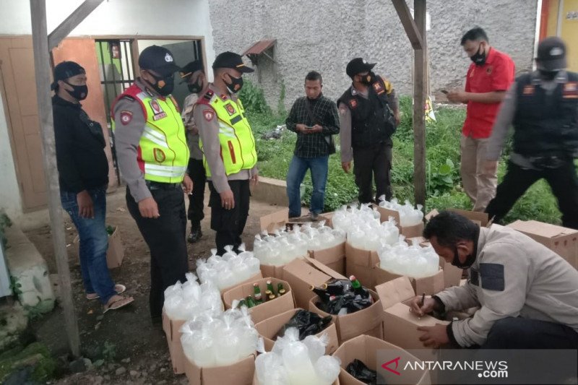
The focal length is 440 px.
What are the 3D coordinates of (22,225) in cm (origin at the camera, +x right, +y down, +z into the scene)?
(-336, 42, 558)

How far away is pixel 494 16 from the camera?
8102 mm

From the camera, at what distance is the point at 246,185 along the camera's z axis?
3615 millimetres

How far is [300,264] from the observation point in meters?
2.96

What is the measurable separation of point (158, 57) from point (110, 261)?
2.30 metres

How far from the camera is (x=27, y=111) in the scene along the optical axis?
5574mm

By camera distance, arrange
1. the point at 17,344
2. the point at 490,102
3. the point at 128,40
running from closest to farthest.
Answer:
the point at 17,344 → the point at 490,102 → the point at 128,40

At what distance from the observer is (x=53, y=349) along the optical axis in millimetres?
3068

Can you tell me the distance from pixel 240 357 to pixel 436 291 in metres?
1.36

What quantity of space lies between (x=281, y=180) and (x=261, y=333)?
4158 mm

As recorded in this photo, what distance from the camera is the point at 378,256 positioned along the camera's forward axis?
3152 mm

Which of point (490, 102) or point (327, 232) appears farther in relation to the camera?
point (490, 102)

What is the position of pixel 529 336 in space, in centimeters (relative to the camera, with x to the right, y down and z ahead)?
(109, 65, 202)

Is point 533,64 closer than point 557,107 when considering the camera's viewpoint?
No

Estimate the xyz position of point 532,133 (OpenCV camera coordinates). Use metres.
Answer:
(1.83, -0.44, 3.32)

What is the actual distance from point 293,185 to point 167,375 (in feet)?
8.67

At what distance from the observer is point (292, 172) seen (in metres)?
4.95

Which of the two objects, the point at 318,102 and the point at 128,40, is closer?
the point at 318,102

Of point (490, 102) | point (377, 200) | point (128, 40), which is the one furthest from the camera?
point (128, 40)

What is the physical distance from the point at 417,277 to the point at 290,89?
31.3ft

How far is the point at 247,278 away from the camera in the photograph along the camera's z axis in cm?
289

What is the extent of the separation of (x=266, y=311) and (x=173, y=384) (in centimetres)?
75

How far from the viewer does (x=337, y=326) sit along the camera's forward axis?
237 cm
